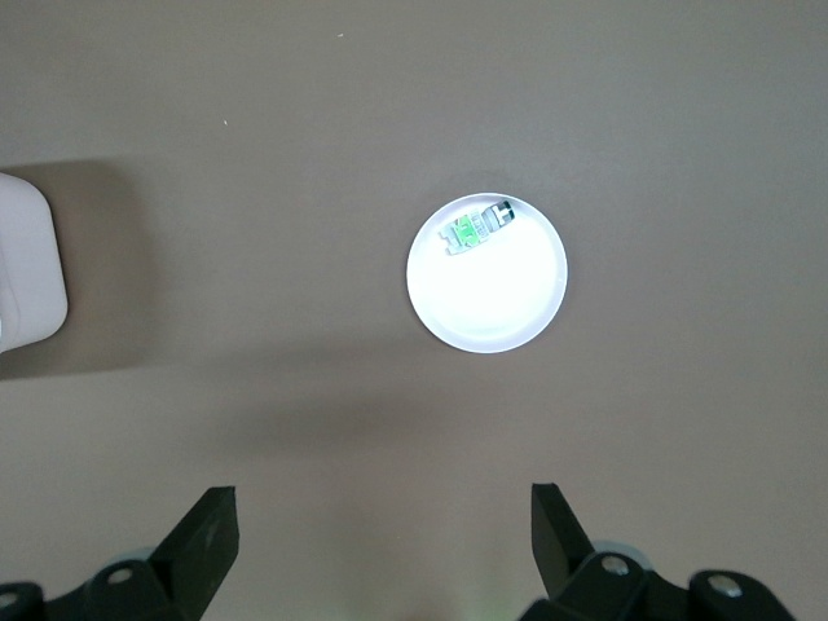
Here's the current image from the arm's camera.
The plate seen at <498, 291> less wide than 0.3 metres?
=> yes
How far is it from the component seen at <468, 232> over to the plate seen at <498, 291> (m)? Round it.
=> 0.08
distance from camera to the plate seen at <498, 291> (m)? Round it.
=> 0.59
